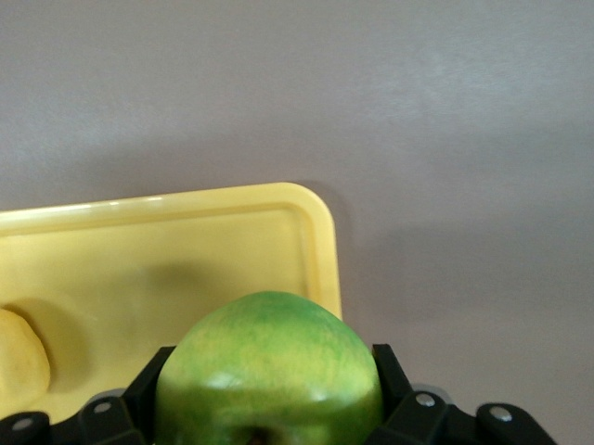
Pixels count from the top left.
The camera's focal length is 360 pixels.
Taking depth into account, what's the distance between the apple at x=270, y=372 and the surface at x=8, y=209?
30.6 cm
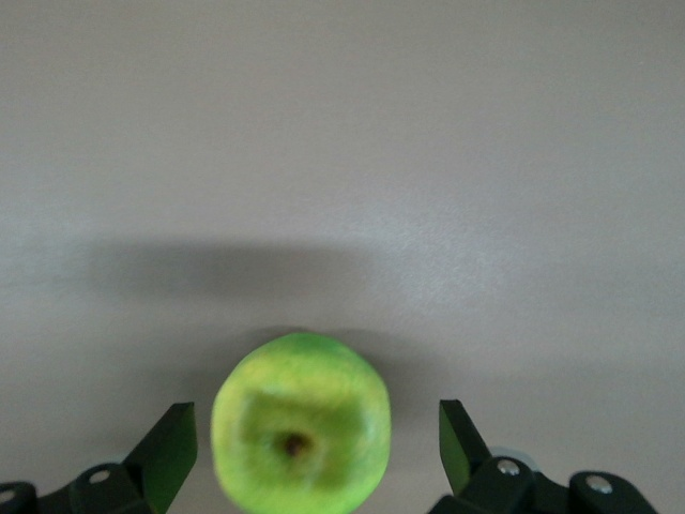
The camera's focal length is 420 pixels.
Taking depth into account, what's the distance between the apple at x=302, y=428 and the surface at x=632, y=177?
22.5 cm
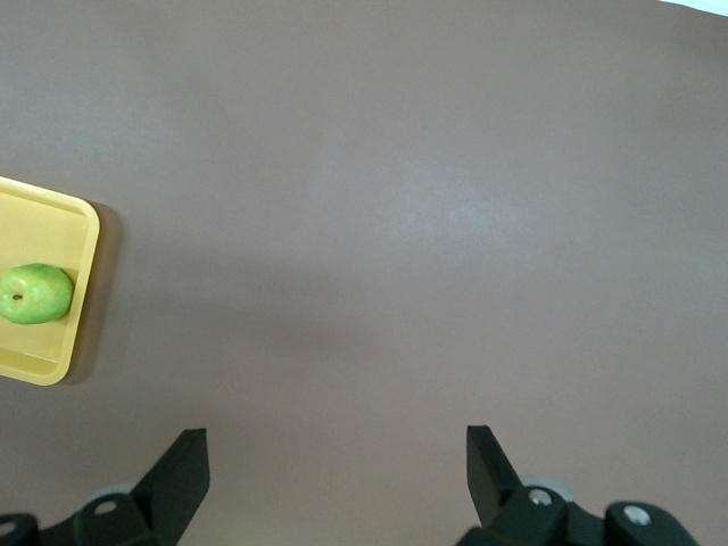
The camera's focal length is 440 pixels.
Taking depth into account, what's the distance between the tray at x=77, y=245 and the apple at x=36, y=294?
9.0 cm
